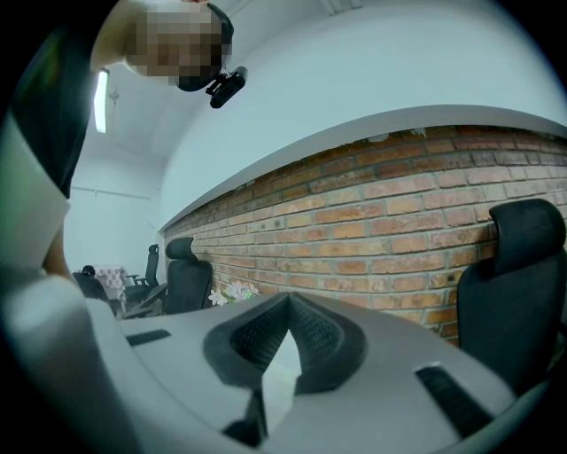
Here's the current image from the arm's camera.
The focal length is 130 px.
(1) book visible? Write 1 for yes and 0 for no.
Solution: 0
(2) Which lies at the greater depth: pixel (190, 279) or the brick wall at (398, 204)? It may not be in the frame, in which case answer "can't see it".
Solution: pixel (190, 279)
